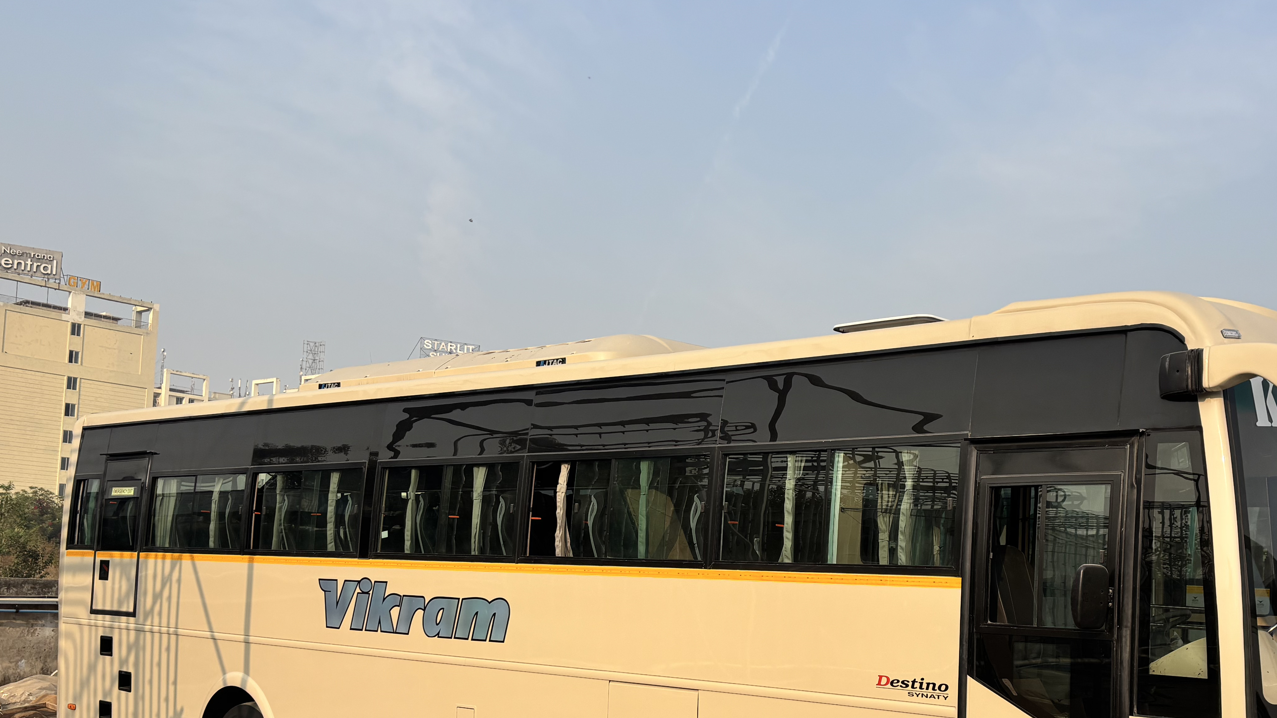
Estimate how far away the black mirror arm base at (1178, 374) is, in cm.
554.3
